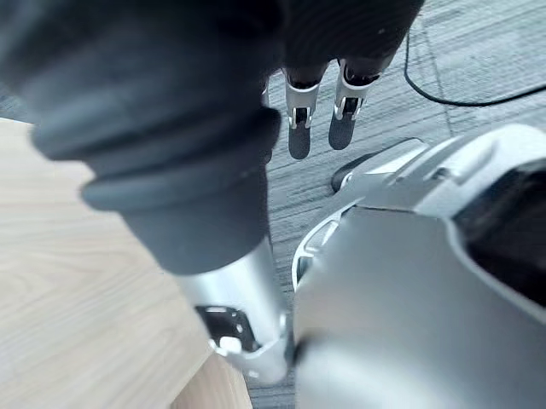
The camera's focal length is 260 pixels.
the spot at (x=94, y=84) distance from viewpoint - 4cm
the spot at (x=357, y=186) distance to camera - 16cm
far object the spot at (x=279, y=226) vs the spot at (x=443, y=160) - The spot at (x=279, y=226)
